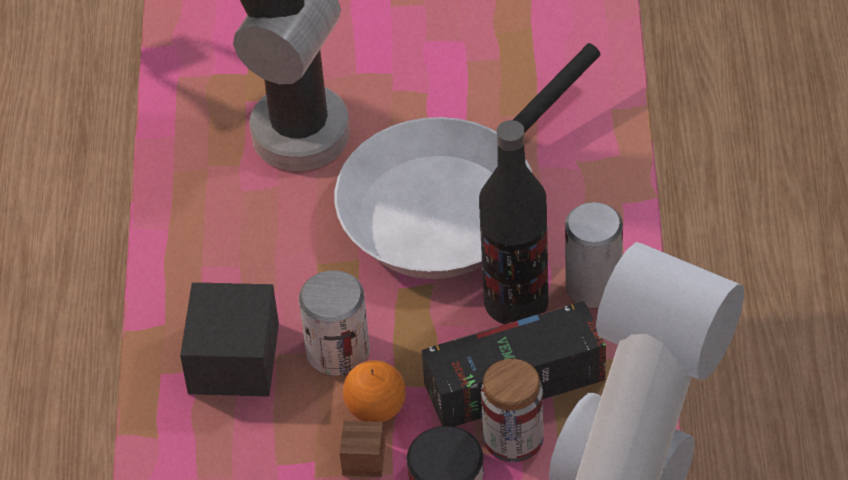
If I'm looking through this camera, how far away is the pan? No need to be exact.
3.2 m
